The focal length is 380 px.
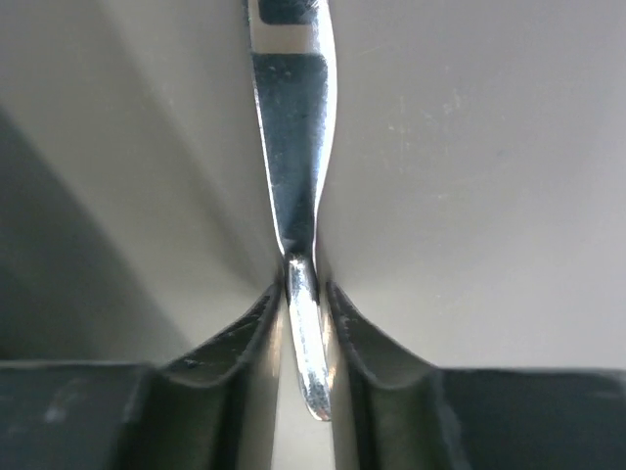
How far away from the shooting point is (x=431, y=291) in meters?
0.156

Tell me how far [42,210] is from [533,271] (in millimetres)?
182

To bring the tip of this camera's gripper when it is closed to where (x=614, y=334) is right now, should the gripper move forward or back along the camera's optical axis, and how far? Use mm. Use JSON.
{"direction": "forward", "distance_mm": 30}

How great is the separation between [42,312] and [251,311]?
0.324 feet

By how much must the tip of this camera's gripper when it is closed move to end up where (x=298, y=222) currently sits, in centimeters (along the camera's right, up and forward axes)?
(-0.1, 2.5, -1.8)

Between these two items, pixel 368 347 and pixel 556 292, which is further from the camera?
pixel 556 292

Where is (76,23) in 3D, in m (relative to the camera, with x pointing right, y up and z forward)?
(-0.060, 0.054, 0.096)

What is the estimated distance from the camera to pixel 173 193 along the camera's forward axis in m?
0.124

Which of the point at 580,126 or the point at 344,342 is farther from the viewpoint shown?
the point at 580,126

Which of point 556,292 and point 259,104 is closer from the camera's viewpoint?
point 259,104

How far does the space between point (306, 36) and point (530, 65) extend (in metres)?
0.064

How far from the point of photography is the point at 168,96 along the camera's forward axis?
10.7cm

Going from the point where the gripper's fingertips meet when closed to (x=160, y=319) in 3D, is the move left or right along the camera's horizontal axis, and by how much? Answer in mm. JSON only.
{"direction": "left", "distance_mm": 59}

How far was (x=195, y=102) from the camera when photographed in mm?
108

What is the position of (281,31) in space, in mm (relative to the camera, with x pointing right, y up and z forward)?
(-8, 53, 97)

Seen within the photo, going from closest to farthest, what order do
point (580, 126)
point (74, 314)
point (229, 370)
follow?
point (229, 370) < point (580, 126) < point (74, 314)

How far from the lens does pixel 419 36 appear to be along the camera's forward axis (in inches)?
4.03

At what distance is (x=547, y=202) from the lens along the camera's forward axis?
0.135 metres

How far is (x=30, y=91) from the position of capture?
104mm

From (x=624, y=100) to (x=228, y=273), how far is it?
5.56 inches

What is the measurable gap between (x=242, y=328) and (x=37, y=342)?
11.9 centimetres

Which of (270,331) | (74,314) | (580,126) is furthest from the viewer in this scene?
(74,314)

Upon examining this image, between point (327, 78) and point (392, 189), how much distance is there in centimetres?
4.3

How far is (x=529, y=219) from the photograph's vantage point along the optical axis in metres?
0.139

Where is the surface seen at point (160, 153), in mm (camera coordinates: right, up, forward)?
(-46, 26, 116)

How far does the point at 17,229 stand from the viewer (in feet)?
0.421

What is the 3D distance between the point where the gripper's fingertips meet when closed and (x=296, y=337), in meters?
0.027
